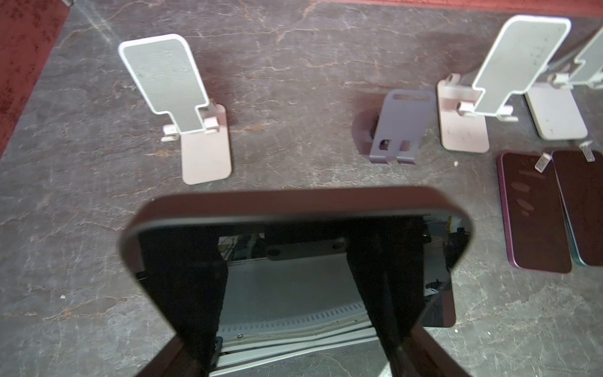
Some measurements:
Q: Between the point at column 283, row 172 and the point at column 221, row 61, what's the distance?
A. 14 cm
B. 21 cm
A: B
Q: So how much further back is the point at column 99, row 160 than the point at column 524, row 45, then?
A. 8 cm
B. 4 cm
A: A
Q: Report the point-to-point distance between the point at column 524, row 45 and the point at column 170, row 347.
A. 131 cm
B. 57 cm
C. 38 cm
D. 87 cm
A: C
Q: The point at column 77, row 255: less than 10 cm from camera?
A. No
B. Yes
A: A
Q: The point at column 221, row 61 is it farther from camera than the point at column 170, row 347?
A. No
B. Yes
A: B
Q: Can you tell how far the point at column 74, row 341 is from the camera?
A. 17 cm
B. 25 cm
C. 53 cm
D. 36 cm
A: B
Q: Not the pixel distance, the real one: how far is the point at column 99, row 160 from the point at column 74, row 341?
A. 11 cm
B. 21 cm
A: B
